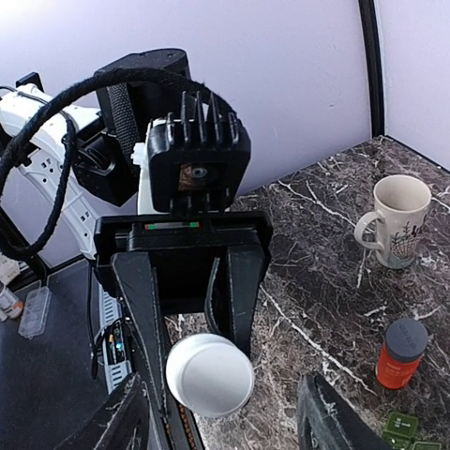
If you kept only the pixel columns with index below width / 2, would the grey cap at 401,352 still be visible? Format: JSON
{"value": "no"}
For a vector drawn from the white cap at 209,376 to the grey cap at 401,352 in image coordinates, does its horizontal component point right or left? Format: JSON
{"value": "right"}
If the beige mug slid straight toward the gripper, which way would it move across this image, right or left? Format: JSON
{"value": "left"}
Assuming the white cap at 209,376 and the beige mug were identical in real size, which would cover fewer pixels, the white cap at 209,376 or the beige mug? Format: JSON
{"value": "the beige mug"}
Which way would a fan aimed from the white cap at 209,376 at the beige mug push the air, left or right as seen by the camera? Format: JSON
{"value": "right"}
Which of the white cap at 209,376 or the beige mug could the wrist camera touch with a shorter straight move? Format: JSON
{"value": "the white cap"}
